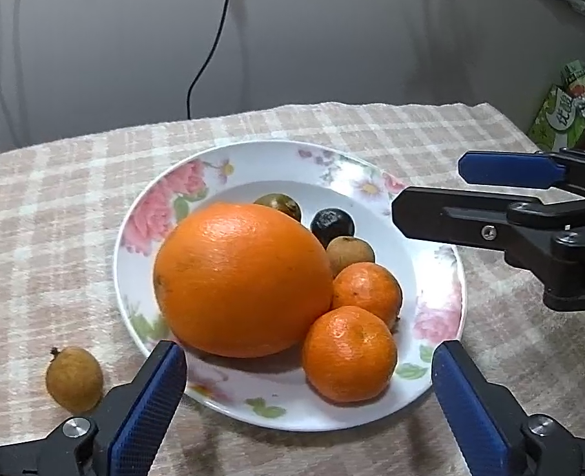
**i need the depth for the spot at (336, 55)**
Approx. 0.493 m

**camera to the spot at (321, 335) distance pls**
Approx. 0.144 m

**How far is the spot at (50, 90) from me, looking through this camera?**
Approx. 0.379 m

**Along the viewing direction, how far away is the spot at (3, 187)?**
Approx. 0.232 m

